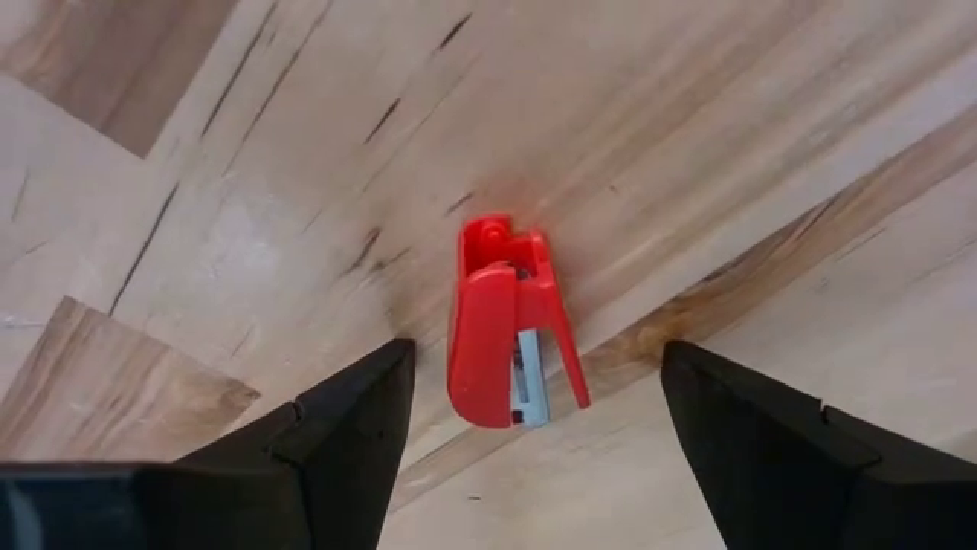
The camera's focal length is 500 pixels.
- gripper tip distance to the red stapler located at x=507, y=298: 35mm
